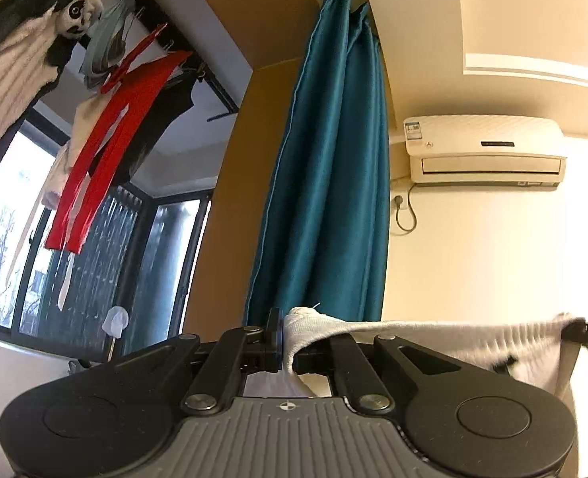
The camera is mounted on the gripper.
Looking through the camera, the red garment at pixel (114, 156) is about 742mm away.
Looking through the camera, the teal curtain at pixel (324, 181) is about 527mm away.
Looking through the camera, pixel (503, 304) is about 917mm away.
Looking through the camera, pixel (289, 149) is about 542mm away.
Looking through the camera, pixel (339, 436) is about 49mm away.
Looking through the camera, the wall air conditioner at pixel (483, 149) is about 1004mm away.
